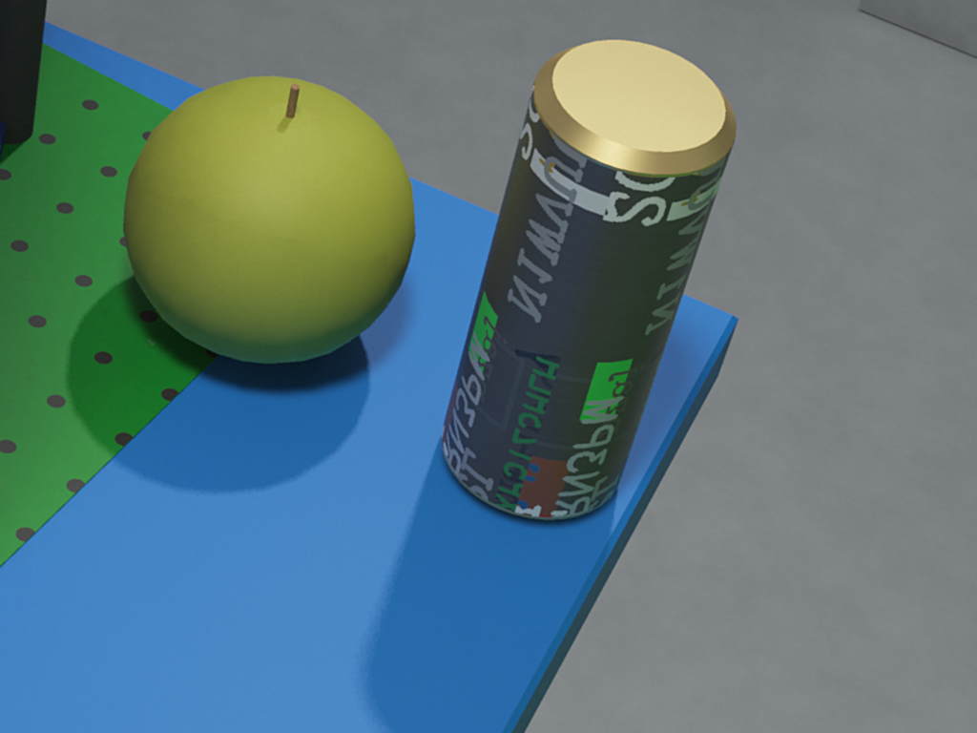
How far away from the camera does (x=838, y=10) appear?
8.492 ft

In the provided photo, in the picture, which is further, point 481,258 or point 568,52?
point 481,258

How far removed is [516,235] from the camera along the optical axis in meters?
0.690

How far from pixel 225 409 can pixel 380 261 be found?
0.209 feet

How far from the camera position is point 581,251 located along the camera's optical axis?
2.224ft

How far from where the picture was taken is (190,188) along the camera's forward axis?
723mm

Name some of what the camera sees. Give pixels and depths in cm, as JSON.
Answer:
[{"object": "can", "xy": [585, 275], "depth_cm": 68.2}]

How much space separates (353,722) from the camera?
68.3cm

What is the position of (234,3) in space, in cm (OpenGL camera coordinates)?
(-22.9, 32.7, -240.0)

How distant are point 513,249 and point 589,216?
0.031 m

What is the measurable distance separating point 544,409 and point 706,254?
157.3 centimetres

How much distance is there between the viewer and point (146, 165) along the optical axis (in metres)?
0.738

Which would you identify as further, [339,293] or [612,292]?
[339,293]

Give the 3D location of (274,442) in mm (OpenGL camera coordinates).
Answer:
(-60, -21, -750)

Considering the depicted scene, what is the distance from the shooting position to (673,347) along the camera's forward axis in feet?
2.669

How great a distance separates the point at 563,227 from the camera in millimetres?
676

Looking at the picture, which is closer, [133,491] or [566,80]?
[566,80]

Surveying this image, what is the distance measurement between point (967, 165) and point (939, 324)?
0.236 meters
